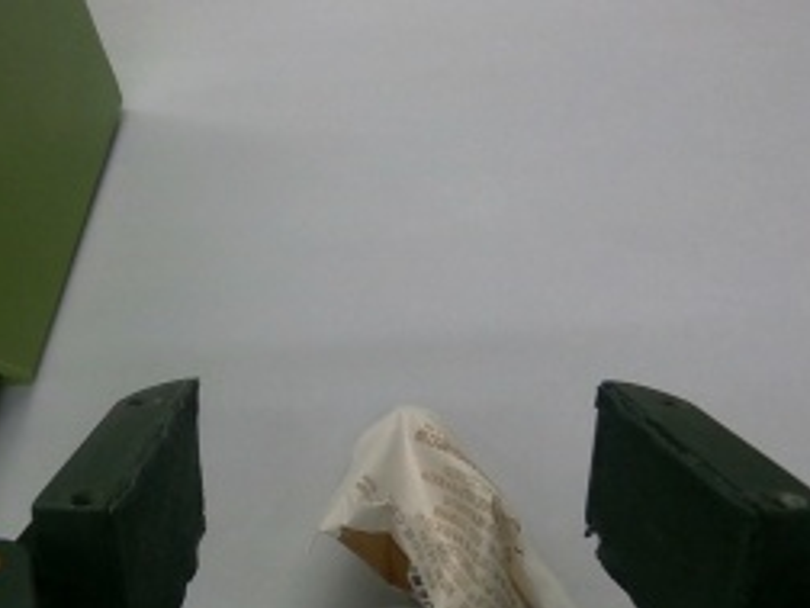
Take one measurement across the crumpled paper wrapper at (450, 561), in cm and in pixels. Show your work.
True span ≈ 2.3 cm
Edges: (411, 593), (512, 513)
Apparent span = √((512 - 411)² + (593 - 513)²) = 129 px
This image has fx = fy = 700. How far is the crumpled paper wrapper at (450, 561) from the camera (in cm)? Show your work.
Distance from the camera = focal length × true span / apparent span = 700 × 2.3 / 129 = 12.5 cm
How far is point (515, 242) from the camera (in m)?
0.191
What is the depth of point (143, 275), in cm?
20.0
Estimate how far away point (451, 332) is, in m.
0.176
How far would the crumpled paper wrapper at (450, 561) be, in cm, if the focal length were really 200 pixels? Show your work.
Distance from the camera = focal length × true span / apparent span = 200 × 2.3 / 129 = 3.6 cm
